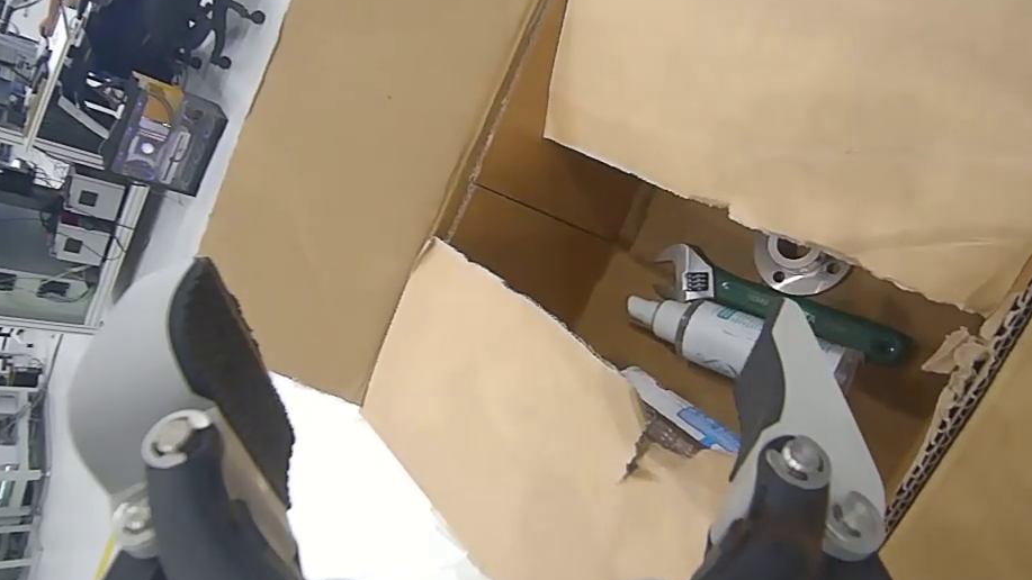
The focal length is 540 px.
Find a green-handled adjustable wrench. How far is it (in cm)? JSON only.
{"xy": [854, 338], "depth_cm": 28.3}
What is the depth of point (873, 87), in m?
0.187
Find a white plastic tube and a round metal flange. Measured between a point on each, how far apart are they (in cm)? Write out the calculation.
White plastic tube: at (700, 327), depth: about 33.9 cm
Round metal flange: at (795, 262), depth: about 31.6 cm
Offset in the image plane: about 6.3 cm
Depth offset = 33.9 - 31.6 = 2.3 cm
Straight-line distance = sqrt(offset in the image plane^2 + depth offset^2) = sqrt(6.3^2 + 2.3^2) = 6.7 cm
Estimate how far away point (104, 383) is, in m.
0.080
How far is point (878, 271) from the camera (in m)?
0.190
